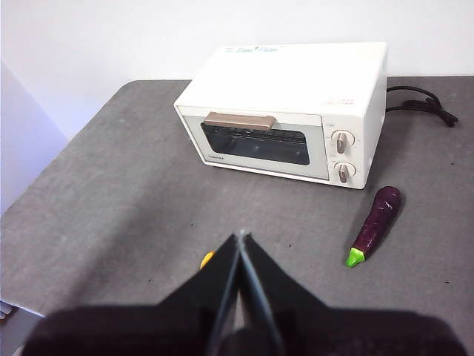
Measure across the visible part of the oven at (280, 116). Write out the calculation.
True span ≈ 26.8 cm
Opposite edges: (280, 45), (280, 176)
Span in pixels = 176 − 45 = 131 px
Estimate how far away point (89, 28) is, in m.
1.08
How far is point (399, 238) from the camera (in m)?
0.57
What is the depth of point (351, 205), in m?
0.64
